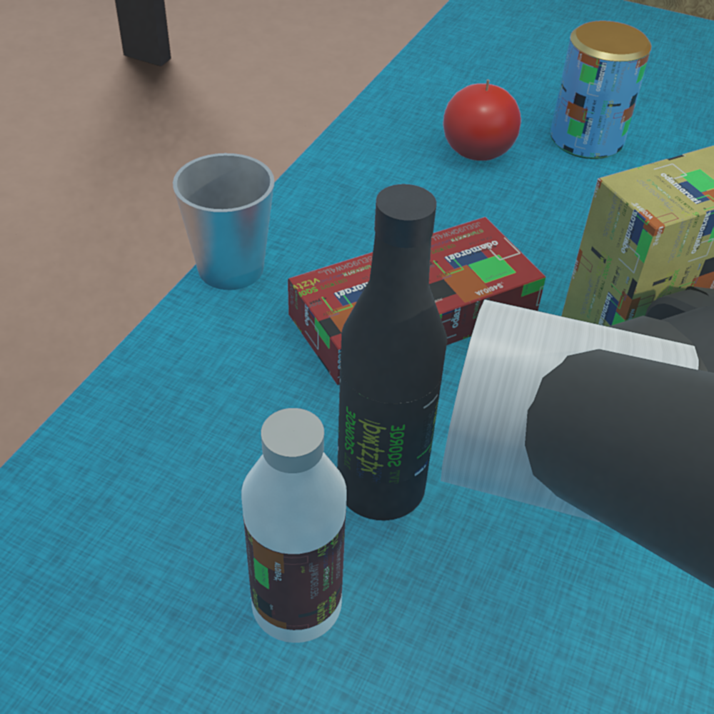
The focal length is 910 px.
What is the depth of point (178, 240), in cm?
222.6
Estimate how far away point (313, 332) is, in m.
0.685
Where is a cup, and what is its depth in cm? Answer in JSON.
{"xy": [226, 232], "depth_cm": 69.3}
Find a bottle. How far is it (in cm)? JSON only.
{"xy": [294, 529], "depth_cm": 45.2}
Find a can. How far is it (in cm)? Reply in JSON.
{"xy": [599, 88], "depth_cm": 84.2}
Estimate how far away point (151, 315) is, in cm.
72.2
